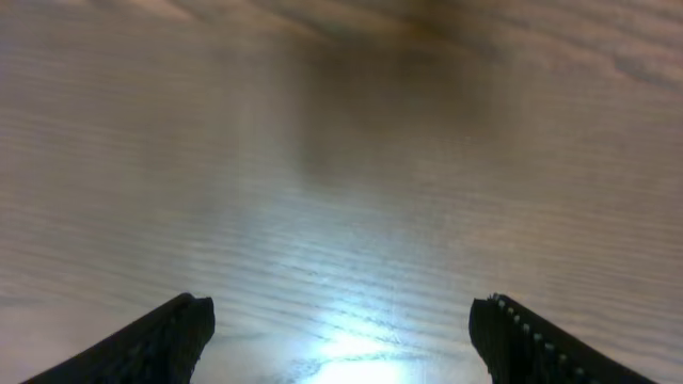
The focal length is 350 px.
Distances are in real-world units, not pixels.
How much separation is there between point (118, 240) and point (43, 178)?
2.27 inches

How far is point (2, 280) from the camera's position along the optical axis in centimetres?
21.4

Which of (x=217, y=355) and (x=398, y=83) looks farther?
(x=217, y=355)

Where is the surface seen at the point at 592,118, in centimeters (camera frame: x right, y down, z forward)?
(14.3, -4.2, 19.7)

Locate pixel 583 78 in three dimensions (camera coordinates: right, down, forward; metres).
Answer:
(0.135, -0.065, 0.194)

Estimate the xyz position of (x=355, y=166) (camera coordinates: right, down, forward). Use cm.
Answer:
(0.7, -1.5, 20.2)

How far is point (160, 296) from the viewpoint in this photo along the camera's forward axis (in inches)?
8.40

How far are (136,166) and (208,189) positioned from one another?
0.148 ft

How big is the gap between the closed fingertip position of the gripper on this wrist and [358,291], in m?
0.119

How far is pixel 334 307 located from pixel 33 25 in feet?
0.785

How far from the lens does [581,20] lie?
191mm

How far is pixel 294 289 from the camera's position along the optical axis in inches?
8.32

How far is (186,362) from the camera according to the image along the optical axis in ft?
0.299

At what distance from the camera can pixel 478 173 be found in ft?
0.661

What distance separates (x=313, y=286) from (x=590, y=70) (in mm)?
203

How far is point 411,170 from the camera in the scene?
20.2 cm

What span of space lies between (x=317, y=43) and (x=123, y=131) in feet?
0.410

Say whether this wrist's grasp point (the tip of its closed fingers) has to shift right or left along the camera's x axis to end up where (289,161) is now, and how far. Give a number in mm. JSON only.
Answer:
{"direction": "left", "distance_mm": 31}

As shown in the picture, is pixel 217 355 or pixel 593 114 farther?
pixel 217 355

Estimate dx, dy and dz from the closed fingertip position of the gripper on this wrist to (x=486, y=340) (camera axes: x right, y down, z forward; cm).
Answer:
(4.2, 0.9, 0.5)

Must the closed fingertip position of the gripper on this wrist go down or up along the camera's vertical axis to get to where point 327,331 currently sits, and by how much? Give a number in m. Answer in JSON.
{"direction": "down", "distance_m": 0.052}

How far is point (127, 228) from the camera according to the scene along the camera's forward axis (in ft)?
0.685

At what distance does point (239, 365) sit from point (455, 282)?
0.474 feet

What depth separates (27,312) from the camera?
0.216 m
